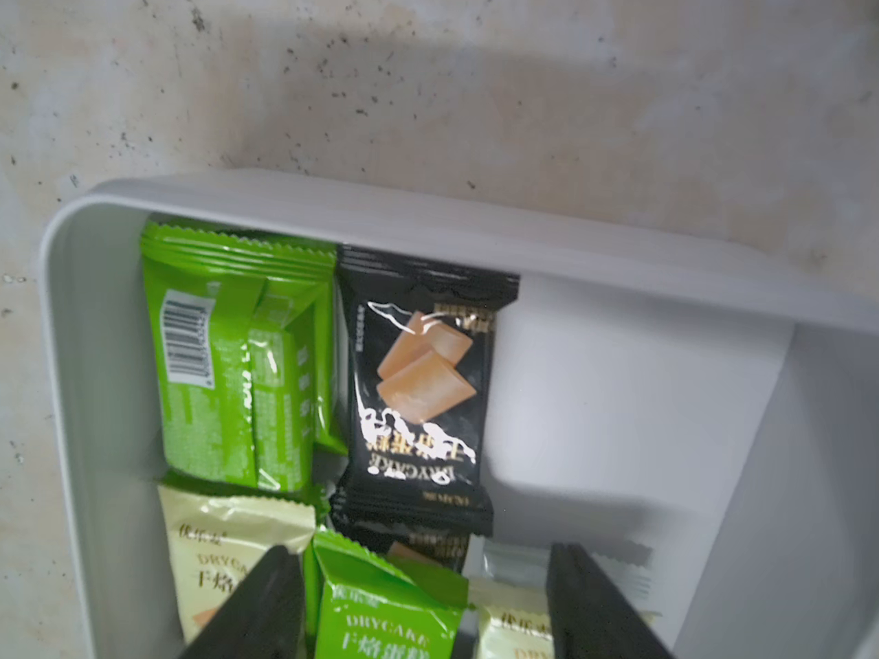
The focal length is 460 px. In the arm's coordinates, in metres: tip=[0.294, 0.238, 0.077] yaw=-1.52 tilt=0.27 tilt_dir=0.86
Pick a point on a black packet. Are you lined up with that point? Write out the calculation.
Black packet: at (420, 396)
Where the gripper would land: (460, 420)
Error right in the picture ≈ -0.012 m
Error up in the picture ≈ 0.007 m
Picture right, in the arm's axes = (cos(yaw), sin(yaw)) = (cos(-1.52), sin(-1.52)) = (0.051, -0.999)
Picture up, in the arm's axes = (-sin(yaw), cos(yaw)) = (0.999, 0.051)
Move = error right × picture right + error up × picture up = -0.012 × (0.051, -0.999) + 0.007 × (0.999, 0.051) = (0.006, 0.012) m
New position = tip + move = (0.294, 0.238) + (0.006, 0.012) = (0.300, 0.250) m
Length of the move = √(0.006² + 0.012²) = 0.013 m
Lined up (within 0.02 m)? 0.013 < 0.02, so yes
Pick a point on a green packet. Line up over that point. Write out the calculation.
Green packet: at (383, 627)
Where the gripper would land: (460, 420)
Error right in the picture ≈ -0.020 m
Error up in the picture ≈ -0.058 m
Picture right, in the arm's axes = (cos(yaw), sin(yaw)) = (cos(-1.52), sin(-1.52)) = (0.051, -0.999)
Picture up, in the arm's axes = (-sin(yaw), cos(yaw)) = (0.999, 0.051)
Move = error right × picture right + error up × picture up = -0.020 × (0.051, -0.999) + (-0.058) × (0.999, 0.051) = (-0.059, 0.017) m
New position = tip + move = (0.294, 0.238) + (-0.059, 0.017) = (0.235, 0.255) m
Length of the move = √((-0.059)² + 0.017²) = 0.061 m
Lined up already (within 0.02 m)? 0.061 ≥ 0.02, so no
